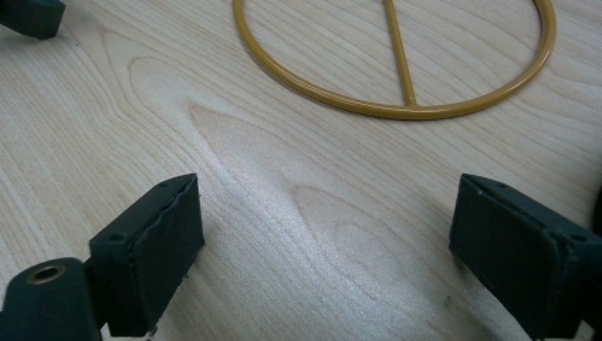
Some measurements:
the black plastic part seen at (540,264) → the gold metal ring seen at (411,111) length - 0.071 meters
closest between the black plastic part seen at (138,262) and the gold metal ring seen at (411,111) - The black plastic part
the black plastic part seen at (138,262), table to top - 0.036 meters
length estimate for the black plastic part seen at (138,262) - 0.040 meters
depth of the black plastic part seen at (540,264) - 0.068 meters
